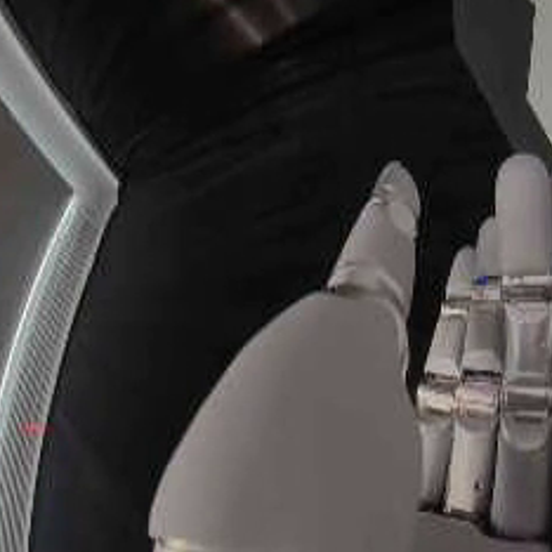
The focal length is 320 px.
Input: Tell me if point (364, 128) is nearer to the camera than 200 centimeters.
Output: yes
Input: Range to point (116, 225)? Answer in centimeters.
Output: Close to 173.3 centimeters.
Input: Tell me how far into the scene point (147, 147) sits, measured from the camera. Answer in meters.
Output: I'd estimate 1.761 meters.
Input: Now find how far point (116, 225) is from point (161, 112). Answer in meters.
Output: My estimate is 0.530 meters.
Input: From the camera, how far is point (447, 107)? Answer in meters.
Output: It's 0.872 meters away.
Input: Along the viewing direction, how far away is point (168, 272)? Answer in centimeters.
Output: That's 124.7 centimeters.
